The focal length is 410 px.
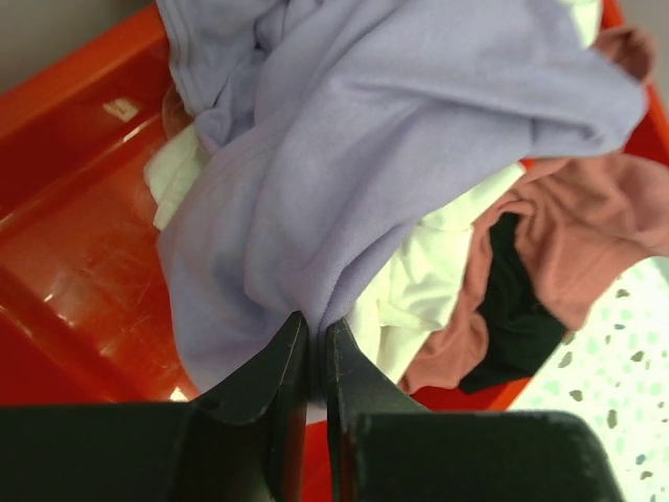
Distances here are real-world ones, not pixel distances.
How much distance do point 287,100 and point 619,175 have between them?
198 millimetres

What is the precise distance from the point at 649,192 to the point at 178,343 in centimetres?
26.5

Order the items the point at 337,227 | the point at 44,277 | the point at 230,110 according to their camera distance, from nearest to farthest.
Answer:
the point at 337,227, the point at 230,110, the point at 44,277

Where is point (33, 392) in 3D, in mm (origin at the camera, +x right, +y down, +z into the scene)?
(-156, 70, 204)

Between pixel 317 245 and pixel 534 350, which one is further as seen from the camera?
pixel 534 350

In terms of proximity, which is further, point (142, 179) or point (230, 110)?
point (142, 179)

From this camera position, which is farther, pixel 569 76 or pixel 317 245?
pixel 569 76

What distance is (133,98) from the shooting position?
0.688ft

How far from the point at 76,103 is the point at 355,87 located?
12.3 centimetres

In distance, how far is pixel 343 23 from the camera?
17.3cm

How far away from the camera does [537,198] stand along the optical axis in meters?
0.233

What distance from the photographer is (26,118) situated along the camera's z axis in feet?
0.531

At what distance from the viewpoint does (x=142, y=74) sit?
196mm

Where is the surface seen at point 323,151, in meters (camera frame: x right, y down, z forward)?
(-0.006, -0.037, 0.145)

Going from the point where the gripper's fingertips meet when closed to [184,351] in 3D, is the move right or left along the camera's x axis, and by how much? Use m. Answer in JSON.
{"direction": "left", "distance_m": 0.055}

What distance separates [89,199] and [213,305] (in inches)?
5.25

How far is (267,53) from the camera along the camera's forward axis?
0.674ft

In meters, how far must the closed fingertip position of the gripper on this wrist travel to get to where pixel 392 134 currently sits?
0.074

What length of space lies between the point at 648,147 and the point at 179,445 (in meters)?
0.383

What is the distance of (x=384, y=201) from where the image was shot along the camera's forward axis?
137 millimetres

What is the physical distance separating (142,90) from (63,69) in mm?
46

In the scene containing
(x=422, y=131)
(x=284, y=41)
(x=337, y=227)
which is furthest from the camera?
(x=284, y=41)

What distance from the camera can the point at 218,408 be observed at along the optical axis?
0.069 meters

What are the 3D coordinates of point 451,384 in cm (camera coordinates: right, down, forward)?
(6.9, 8.1, 25.4)

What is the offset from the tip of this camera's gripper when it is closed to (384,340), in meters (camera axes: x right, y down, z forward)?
(0.033, 0.026, 0.090)

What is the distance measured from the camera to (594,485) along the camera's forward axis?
0.030 metres

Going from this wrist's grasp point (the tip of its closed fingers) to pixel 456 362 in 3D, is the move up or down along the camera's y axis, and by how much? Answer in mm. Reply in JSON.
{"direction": "down", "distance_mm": 43}
